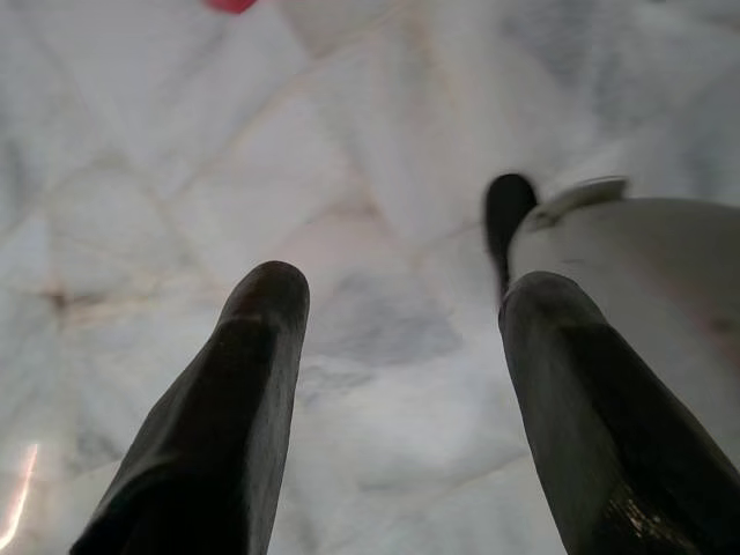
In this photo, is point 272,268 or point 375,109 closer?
point 272,268

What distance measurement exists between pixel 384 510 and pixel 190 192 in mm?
550

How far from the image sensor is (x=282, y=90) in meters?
0.614

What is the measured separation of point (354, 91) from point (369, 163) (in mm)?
92

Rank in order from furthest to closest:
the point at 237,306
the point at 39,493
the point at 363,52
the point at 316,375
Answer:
the point at 39,493 > the point at 316,375 > the point at 363,52 > the point at 237,306

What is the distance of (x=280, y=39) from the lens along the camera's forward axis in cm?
60.3

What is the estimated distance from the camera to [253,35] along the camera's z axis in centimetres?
60.6

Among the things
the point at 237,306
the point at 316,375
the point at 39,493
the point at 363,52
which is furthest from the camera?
the point at 39,493

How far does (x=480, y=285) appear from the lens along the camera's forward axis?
630mm

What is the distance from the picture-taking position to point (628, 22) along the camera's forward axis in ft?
1.803

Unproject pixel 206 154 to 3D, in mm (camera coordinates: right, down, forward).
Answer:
(-227, -165, 646)

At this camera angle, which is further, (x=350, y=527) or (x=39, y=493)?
(x=39, y=493)

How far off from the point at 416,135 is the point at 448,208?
0.335 ft

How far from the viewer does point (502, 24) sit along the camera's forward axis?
567 mm

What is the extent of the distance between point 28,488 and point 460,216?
904mm

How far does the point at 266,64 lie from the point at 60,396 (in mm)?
658

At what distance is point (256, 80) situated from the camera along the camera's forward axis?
0.616 meters

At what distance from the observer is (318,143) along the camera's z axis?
622 millimetres

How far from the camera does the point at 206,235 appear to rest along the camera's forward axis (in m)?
0.670

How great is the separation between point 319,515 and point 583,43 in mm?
749

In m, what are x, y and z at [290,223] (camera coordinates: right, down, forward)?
(-0.111, -0.070, 0.648)

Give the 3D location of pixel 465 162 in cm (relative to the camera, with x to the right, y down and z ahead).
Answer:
(12.1, -14.4, 60.3)

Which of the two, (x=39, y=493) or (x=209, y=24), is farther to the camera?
(x=39, y=493)
